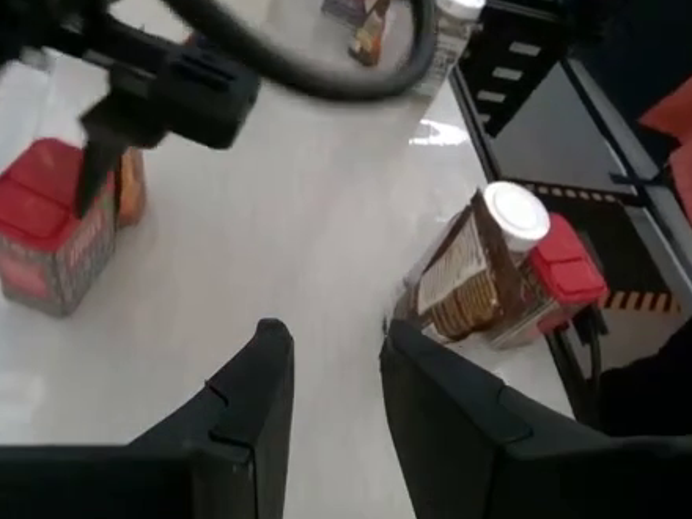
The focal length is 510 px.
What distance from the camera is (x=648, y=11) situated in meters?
2.21

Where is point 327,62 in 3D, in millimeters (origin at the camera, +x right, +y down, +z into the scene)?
(-20, -206, 532)

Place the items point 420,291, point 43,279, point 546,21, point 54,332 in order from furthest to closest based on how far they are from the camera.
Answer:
point 546,21 → point 420,291 → point 54,332 → point 43,279

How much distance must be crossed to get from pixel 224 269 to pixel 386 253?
5.23 inches

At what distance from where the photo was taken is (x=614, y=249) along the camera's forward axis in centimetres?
186.5

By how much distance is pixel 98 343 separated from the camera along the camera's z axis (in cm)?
29.3

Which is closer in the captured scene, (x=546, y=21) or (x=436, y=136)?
(x=436, y=136)

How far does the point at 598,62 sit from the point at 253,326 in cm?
259.4

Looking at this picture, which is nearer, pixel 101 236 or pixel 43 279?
pixel 43 279

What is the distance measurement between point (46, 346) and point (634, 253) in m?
1.99

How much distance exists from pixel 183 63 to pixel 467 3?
362mm

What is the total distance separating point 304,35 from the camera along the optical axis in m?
0.55

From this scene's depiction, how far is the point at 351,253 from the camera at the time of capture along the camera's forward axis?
15.81 inches

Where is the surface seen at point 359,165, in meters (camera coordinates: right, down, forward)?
(0.011, -0.084, 0.461)

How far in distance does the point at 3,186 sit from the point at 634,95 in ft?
8.23

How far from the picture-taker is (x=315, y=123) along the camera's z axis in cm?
47.2

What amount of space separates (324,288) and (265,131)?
16.1cm

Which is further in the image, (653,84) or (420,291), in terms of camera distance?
(653,84)

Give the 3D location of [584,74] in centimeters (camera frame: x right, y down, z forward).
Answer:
(109.1, -85.6, 247.8)

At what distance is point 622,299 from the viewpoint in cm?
173.0

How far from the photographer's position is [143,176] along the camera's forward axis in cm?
35.3

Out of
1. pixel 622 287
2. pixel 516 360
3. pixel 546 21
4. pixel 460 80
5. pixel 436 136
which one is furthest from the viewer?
pixel 622 287

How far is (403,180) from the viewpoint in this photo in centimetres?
47.0
